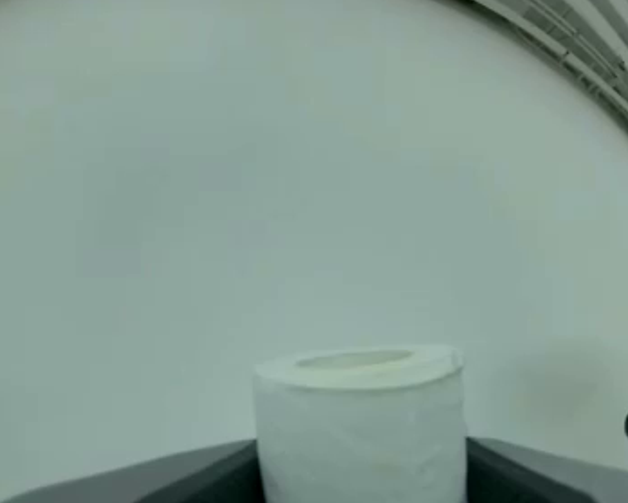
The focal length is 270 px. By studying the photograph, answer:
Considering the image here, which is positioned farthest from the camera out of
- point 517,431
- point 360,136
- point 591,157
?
point 591,157

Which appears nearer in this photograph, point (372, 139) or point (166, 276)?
point (166, 276)

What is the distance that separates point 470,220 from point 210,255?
27.6 centimetres

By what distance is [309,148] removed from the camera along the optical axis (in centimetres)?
28.7

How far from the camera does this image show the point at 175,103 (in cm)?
28.6

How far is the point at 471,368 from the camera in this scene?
0.677 ft

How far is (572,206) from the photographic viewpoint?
389 mm

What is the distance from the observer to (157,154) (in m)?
0.252

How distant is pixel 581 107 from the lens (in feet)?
2.593

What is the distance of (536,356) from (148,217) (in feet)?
1.344

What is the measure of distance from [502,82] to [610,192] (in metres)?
0.438

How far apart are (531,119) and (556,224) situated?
0.331 meters

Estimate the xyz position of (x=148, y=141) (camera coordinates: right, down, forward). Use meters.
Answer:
(-0.162, -0.111, 0.257)

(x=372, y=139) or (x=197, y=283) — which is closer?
(x=197, y=283)

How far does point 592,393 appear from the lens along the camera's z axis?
21.5 centimetres

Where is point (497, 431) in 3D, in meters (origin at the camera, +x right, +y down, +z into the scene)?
(0.167, 0.166, 0.180)

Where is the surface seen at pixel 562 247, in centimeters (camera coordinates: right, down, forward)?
(38.0, -2.4, 32.1)

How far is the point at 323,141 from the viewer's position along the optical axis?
0.295 m

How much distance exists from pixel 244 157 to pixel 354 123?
0.140 metres

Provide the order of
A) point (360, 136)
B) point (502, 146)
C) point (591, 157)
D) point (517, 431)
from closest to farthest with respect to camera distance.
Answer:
point (517, 431) → point (360, 136) → point (502, 146) → point (591, 157)

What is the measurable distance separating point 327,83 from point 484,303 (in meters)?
0.337

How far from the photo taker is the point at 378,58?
16.58 inches

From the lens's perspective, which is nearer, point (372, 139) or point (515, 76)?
point (372, 139)
